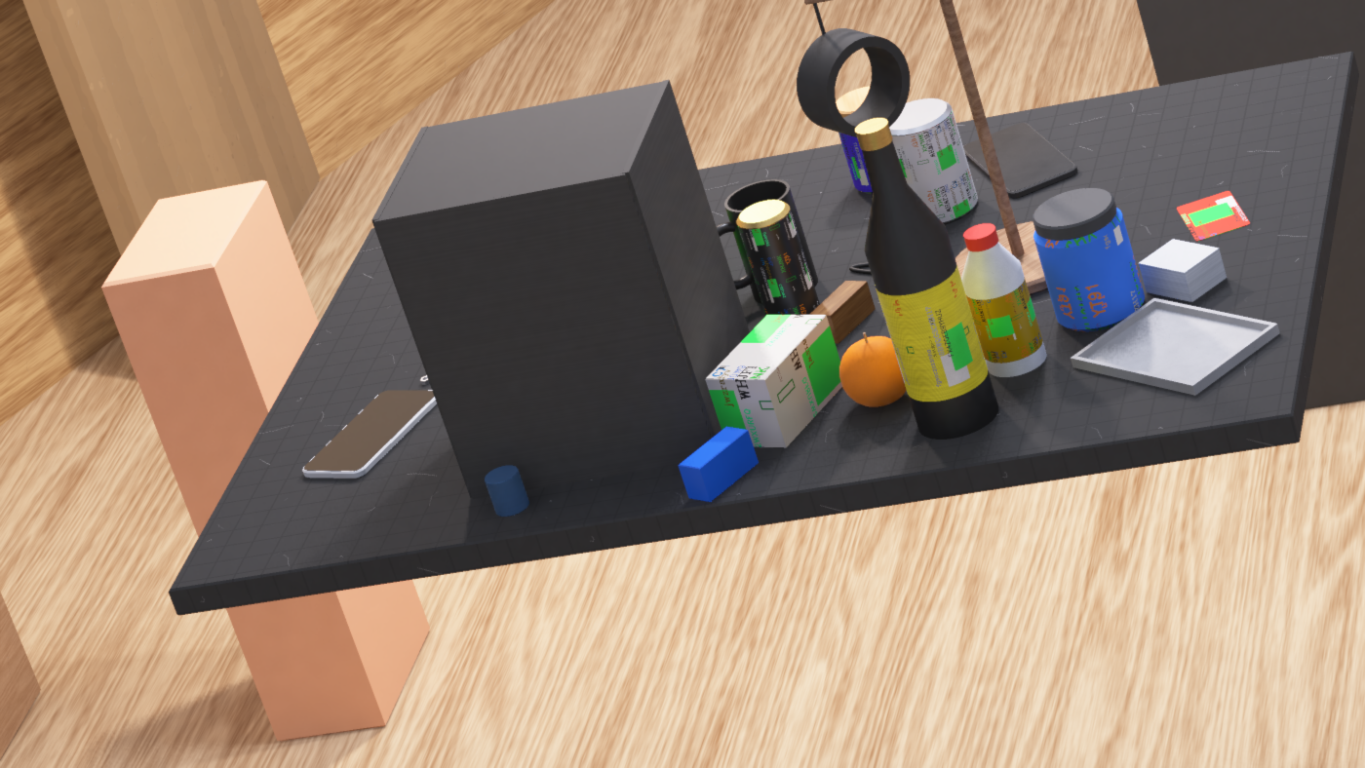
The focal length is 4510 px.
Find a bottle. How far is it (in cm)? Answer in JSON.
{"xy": [1000, 305], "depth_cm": 411.8}
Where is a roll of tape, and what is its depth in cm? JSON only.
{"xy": [827, 68], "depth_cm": 411.6}
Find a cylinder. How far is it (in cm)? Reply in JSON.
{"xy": [506, 490], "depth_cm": 418.4}
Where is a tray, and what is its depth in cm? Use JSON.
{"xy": [1175, 346], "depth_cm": 410.4}
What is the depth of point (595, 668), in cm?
560.3
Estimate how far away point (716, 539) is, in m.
5.811
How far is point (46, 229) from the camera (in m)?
6.841
